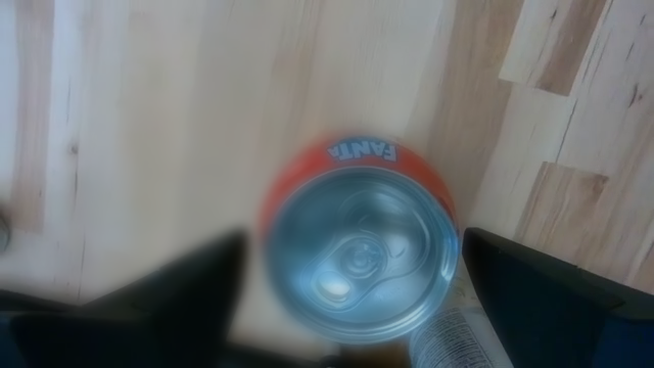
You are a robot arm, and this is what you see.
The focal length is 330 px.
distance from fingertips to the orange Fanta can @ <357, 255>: 18 mm
